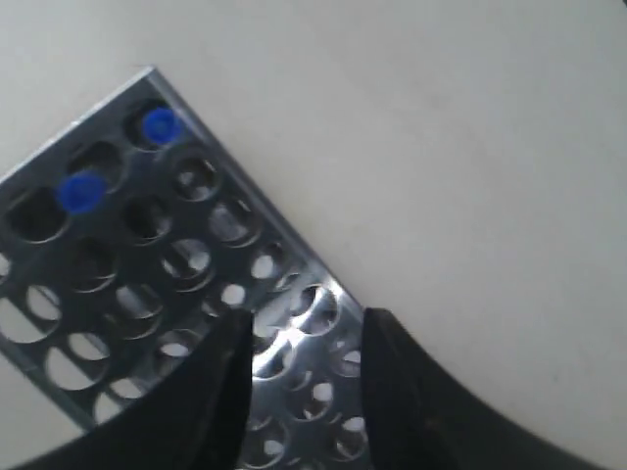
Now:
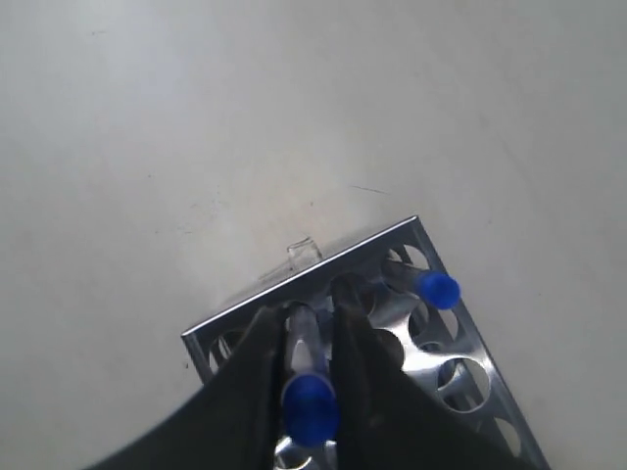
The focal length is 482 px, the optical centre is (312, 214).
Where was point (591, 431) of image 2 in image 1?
[406, 245]
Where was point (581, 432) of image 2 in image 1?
[398, 248]
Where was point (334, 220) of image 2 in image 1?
hidden
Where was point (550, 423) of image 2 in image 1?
[369, 248]
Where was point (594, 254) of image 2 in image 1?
[380, 83]
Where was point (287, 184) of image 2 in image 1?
[40, 78]
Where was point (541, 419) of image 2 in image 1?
[361, 247]
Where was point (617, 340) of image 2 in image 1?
[415, 158]
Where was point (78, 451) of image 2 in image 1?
out of view
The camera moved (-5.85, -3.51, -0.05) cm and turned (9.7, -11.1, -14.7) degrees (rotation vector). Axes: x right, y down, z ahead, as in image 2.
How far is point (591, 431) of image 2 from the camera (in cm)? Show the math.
In image 1: (406, 245)
Lens distortion: small
Without the rotation = (406, 245) rotated by (-9.7, 11.1, 14.7) degrees = (489, 370)
Disparity in x = 489 − 591 = -102 px
Pixels from centre = 489 − 312 = 177 px
Depth = (focal length × move right − pixels from centre × move ahead) / disparity = (482 × (-5.85) − 177 × (-0.05)) / (-102) = (-2819.7 − (-8.85)) / (-102) = -2810.85 / (-102) = 27.6 cm
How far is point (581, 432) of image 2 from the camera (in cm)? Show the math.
In image 1: (398, 248)
Lens distortion: small
Without the rotation = (398, 248) rotated by (-9.7, 11.1, 14.7) degrees = (479, 371)
Disparity in x = 479 − 581 = -102 px
Pixels from centre = 479 − 312 = 167 px
Depth = (focal length × move right − pixels from centre × move ahead) / disparity = (482 × (-5.85) − 167 × (-0.05)) / (-102) = (-2819.7 − (-8.35)) / (-102) = -2811.35 / (-102) = 27.6 cm
